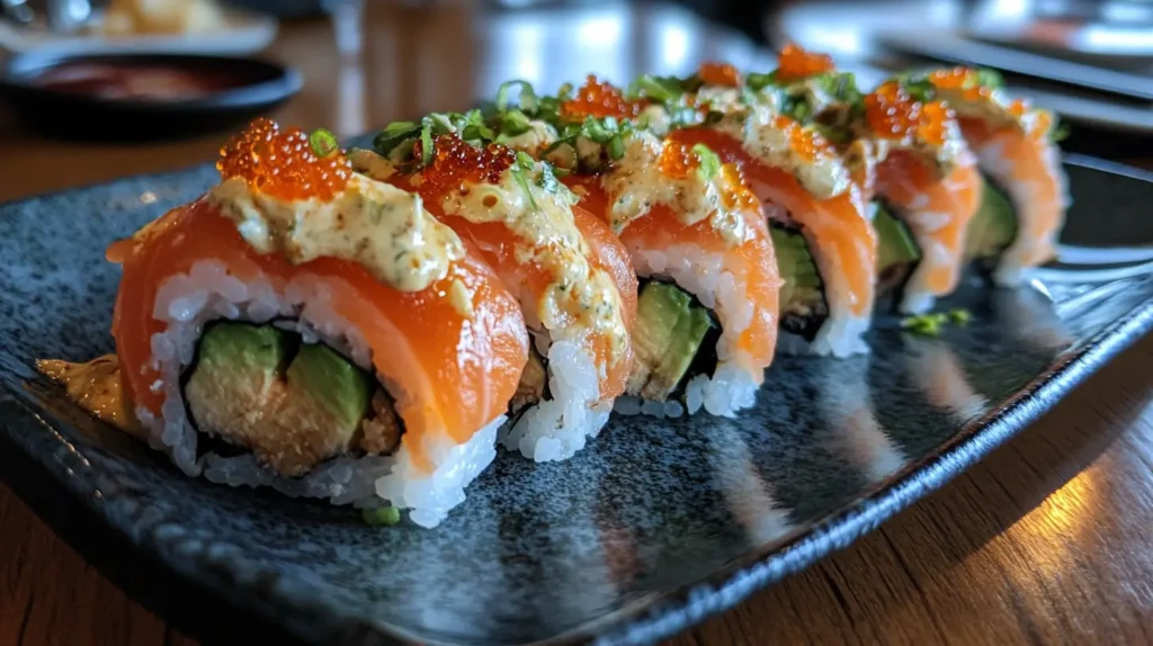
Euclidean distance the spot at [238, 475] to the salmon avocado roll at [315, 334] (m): 0.022
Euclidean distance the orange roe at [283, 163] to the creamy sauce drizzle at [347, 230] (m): 0.012
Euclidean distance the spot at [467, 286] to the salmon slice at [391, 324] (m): 0.011
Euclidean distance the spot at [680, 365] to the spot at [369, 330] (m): 0.059
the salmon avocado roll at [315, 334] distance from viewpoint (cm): 18.0
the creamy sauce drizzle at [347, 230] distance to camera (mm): 174
